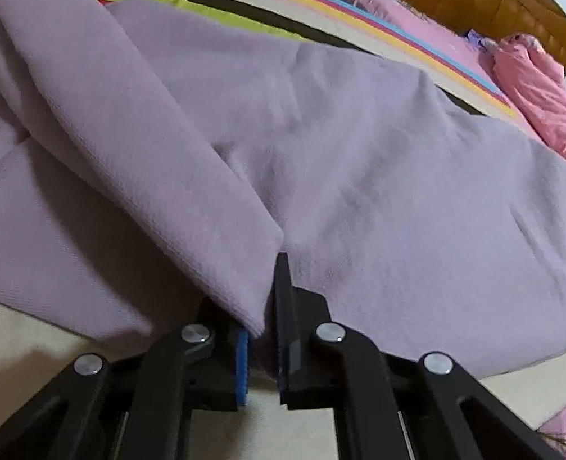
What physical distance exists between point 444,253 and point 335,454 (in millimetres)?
116

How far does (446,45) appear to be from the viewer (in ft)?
3.48

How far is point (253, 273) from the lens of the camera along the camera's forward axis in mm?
100

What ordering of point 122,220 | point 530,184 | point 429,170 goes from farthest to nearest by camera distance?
point 530,184
point 429,170
point 122,220

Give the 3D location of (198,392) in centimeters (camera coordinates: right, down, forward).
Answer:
(-1.7, 3.5, 6.7)

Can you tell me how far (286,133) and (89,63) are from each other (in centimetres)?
10.3

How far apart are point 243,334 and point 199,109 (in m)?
0.12

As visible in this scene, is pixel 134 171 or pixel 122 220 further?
pixel 122 220

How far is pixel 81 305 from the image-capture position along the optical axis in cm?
10.2

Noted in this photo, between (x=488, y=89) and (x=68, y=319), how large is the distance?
0.70 metres

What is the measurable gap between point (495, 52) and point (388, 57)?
131.9cm

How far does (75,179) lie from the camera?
0.378 ft

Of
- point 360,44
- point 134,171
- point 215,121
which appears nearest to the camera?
point 134,171

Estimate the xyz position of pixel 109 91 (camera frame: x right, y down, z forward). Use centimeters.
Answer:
(-5.8, -4.5, 10.0)

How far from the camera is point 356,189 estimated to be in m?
0.17

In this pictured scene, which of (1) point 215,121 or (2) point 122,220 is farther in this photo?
(1) point 215,121

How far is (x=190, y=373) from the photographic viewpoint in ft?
0.23

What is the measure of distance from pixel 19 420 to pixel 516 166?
36.0 cm

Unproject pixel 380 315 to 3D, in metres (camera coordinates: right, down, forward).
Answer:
(0.041, 0.036, 0.140)

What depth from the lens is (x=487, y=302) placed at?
171mm

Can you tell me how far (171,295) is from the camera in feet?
0.38

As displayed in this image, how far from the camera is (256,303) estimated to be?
9.3 centimetres

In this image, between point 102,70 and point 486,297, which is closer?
point 102,70
